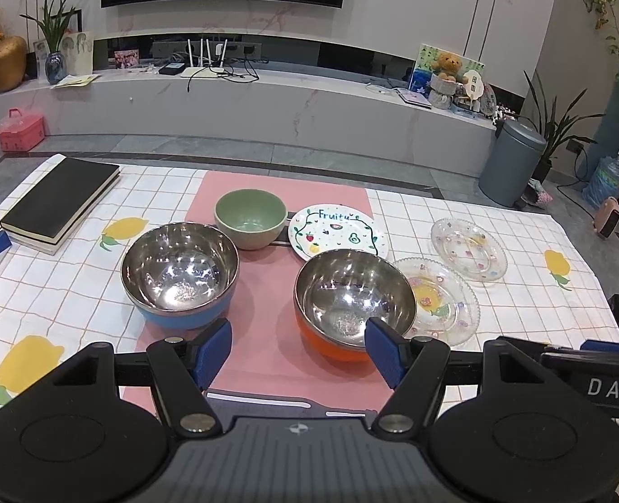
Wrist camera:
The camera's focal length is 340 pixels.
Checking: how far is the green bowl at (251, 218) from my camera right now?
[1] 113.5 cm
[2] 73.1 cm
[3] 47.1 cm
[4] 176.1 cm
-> 3
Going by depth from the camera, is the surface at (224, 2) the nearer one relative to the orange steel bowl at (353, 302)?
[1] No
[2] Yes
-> 1
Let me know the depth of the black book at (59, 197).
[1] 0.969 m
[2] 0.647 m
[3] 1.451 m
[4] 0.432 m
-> 4
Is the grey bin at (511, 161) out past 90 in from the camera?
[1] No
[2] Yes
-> 1
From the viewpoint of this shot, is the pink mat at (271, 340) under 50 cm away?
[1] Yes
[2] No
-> 1
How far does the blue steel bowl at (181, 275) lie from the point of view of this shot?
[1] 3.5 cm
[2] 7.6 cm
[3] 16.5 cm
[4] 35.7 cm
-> 4
